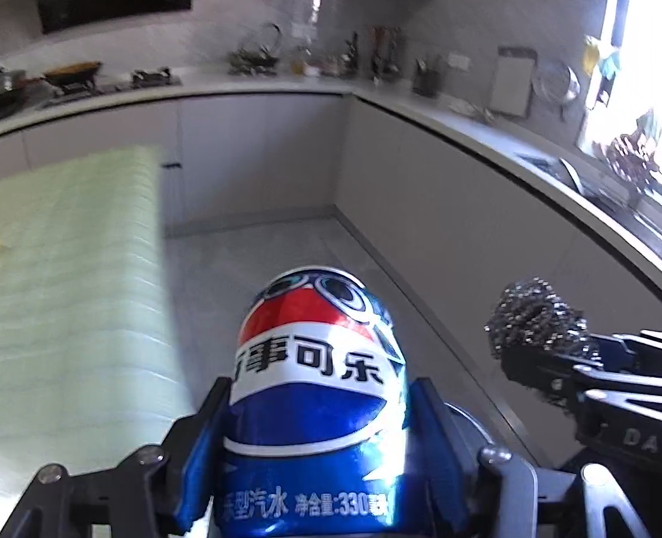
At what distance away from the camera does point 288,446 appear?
0.258 feet

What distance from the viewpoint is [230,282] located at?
156.2 centimetres

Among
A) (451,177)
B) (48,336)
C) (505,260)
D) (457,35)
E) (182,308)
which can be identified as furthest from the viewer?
(457,35)

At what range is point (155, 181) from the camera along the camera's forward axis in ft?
1.489

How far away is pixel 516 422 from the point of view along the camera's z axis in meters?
1.084

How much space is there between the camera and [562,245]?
33.45 inches

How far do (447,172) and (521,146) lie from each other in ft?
1.129

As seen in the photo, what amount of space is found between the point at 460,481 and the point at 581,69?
5.423ft

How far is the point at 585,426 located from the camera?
0.091 metres

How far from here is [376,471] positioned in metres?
0.076

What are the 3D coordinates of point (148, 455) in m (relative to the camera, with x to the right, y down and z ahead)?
(-0.044, 0.044, 0.070)

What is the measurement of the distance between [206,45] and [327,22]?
0.746 m

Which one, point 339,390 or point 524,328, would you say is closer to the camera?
point 339,390

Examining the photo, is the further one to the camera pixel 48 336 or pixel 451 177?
pixel 451 177

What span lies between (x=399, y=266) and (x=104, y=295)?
1.476m

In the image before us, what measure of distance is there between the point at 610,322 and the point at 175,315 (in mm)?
1512

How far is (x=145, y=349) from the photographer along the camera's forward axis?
8.44 inches

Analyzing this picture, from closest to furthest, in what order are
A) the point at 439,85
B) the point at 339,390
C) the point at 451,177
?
the point at 339,390
the point at 451,177
the point at 439,85

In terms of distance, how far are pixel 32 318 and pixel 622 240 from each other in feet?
3.488

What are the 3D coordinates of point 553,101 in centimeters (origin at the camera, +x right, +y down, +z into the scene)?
(96.2, -74.1, 122.0)

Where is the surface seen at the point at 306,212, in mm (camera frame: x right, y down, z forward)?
(-140, -322, 2040)

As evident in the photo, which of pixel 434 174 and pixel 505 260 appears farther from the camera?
pixel 434 174

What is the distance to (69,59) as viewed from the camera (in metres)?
1.319
